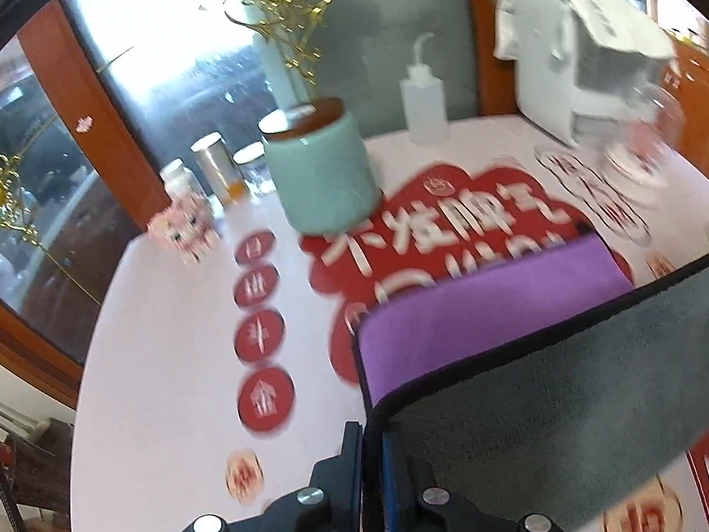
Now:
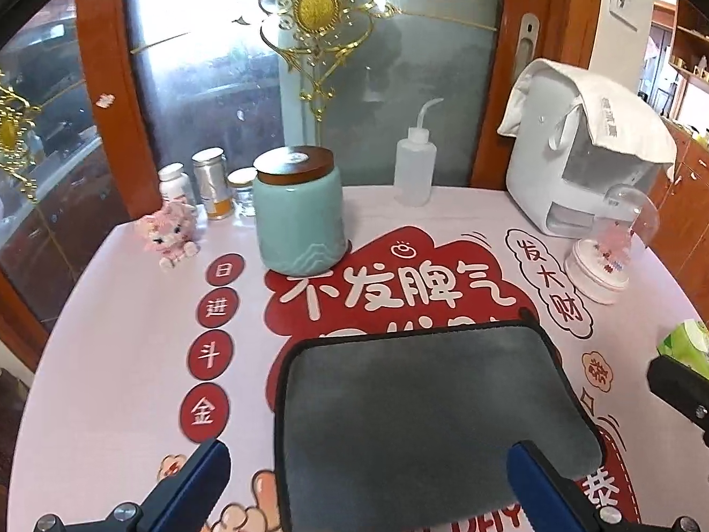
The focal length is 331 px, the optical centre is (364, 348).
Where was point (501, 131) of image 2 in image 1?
[498, 54]
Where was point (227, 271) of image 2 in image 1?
[257, 247]
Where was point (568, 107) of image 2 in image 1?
[560, 14]
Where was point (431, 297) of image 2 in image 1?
[483, 226]
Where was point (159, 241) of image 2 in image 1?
[177, 237]
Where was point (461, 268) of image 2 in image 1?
[503, 193]
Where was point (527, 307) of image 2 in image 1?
[581, 220]
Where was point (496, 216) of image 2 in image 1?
[519, 138]
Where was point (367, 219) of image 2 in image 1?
[391, 165]
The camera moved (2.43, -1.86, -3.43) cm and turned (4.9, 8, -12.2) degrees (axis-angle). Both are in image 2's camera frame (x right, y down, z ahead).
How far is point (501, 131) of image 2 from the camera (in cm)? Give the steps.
Same point in image 1: (498, 54)
Lens distortion: too large to triangulate
Depth: about 45.9 cm
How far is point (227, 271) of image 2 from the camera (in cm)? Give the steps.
Same point in image 1: (257, 247)
Lens distortion: too large to triangulate
Depth: about 40.0 cm
